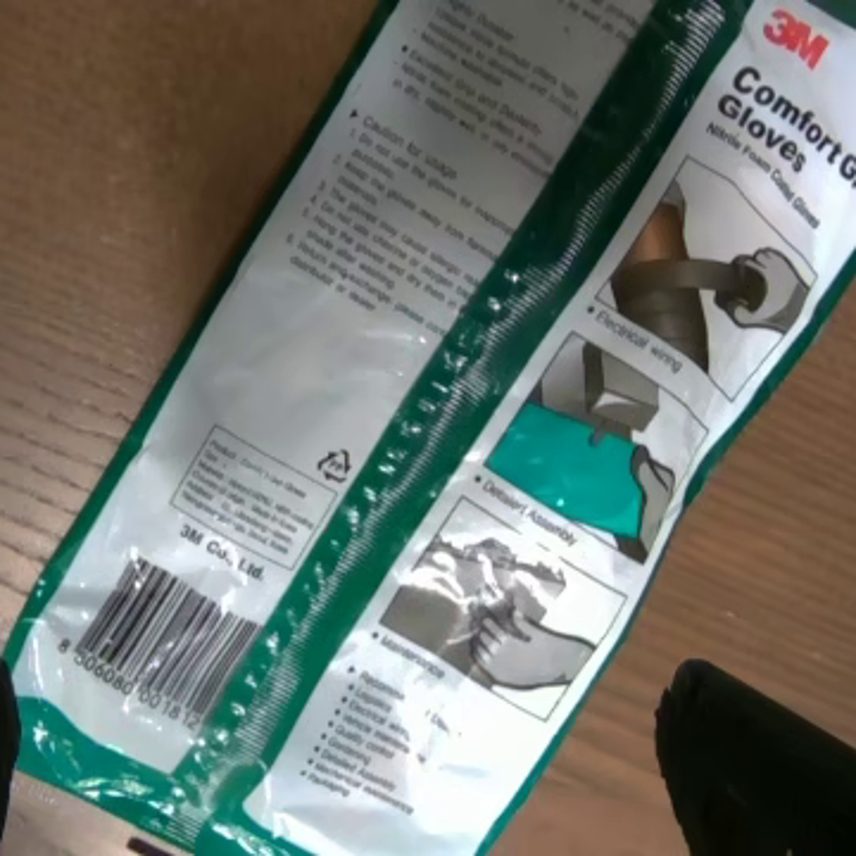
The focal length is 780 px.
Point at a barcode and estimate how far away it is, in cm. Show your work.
Location: (162, 645)
Endpoints: (102, 606), (224, 679)
Apparent size = √((224 - 102)² + (679 - 606)²) = 142 px
Actual size ≈ 3.5 cm
Depth = focal length × actual size / apparent size = 780 × 3.5 / 142 = 19.2 cm
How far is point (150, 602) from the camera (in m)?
0.190
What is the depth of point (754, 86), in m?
0.177
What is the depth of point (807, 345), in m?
0.196
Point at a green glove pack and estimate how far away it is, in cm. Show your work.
Location: (600, 181)
Endpoints: (264, 213), (692, 493)
Apparent size = √((692 - 264)² + (493 - 213)²) = 511 px
Actual size ≈ 12.7 cm
Depth = focal length × actual size / apparent size = 780 × 12.7 / 511 = 19.4 cm
